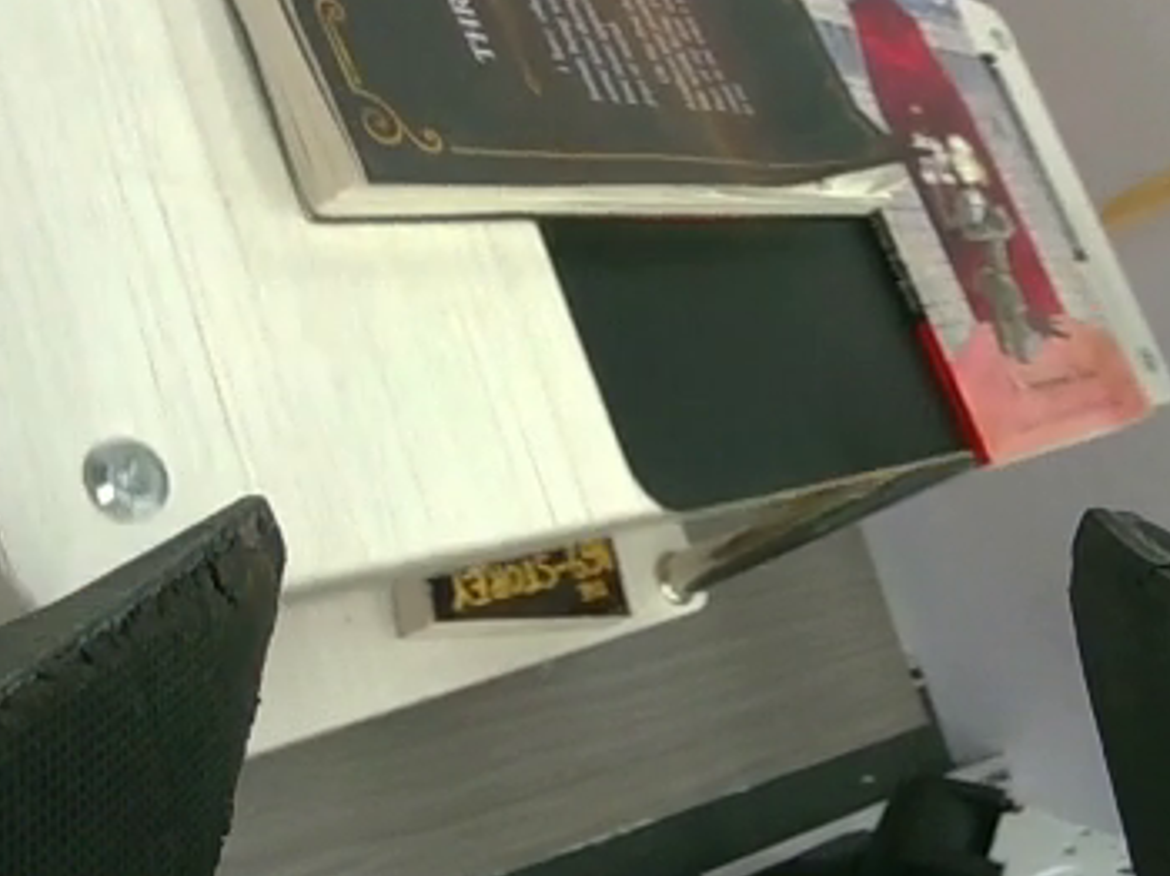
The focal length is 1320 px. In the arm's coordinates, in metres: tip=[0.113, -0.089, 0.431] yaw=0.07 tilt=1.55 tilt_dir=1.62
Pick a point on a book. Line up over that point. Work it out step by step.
Book: at (1037, 339)
Where the gripper would land: (304, 728)
Offset right in the image ≈ 0.230 m
Offset up in the image ≈ 0.202 m
Image right, in the arm's axes = (cos(yaw), sin(yaw)) = (cos(0.07), sin(0.07)) = (0.998, 0.070)
Image up, in the arm's axes = (-sin(yaw), cos(yaw)) = (-0.070, 0.998)
Move = offset right × image right + offset up × image up = 0.230 × (0.998, 0.070) + 0.202 × (-0.070, 0.998) = (0.215, 0.218) m
Goal = tip + move = (0.113, -0.089) + (0.215, 0.218) = (0.328, 0.129) m
Length of the move = √(0.215² + 0.218²) = 0.306 m
Already lined up (within 0.02 m)? 0.306 ≥ 0.02, so no
